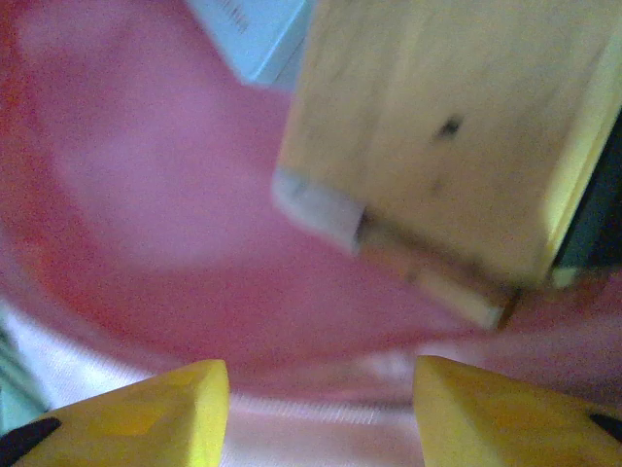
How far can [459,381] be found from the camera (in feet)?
0.245

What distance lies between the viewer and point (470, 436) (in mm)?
60

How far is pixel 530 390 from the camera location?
0.071 meters

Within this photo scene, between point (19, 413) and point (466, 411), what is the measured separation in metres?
0.594

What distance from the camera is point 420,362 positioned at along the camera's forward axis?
0.286 feet

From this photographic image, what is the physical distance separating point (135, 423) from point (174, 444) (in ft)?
0.042

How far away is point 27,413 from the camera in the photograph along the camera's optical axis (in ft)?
1.497

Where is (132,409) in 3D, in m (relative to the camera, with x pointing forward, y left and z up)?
(0.071, 0.033, -0.032)

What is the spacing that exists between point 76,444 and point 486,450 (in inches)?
2.44

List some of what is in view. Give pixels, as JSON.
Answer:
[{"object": "pale blue-green pencil case", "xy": [251, 34]}]

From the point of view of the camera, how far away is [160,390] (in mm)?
75

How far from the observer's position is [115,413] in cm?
7.0

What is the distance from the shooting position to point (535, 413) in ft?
0.219

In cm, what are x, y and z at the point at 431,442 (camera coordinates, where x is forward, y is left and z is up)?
(8.1, -2.6, -4.3)
